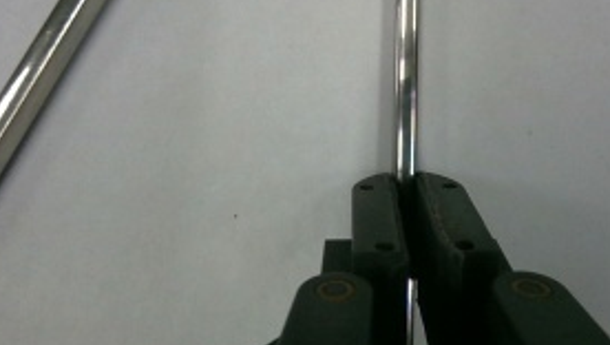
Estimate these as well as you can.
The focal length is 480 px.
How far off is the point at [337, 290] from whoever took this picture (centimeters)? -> Roughly 6.4 centimeters.
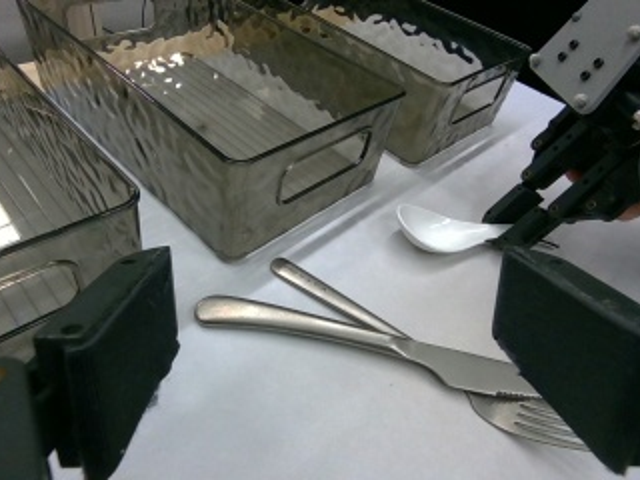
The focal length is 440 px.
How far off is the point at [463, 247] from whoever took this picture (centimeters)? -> Roughly 30.4 centimeters.
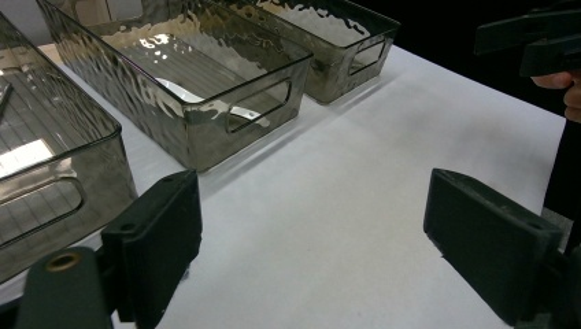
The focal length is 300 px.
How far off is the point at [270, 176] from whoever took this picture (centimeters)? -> Roughly 27.8 centimeters.
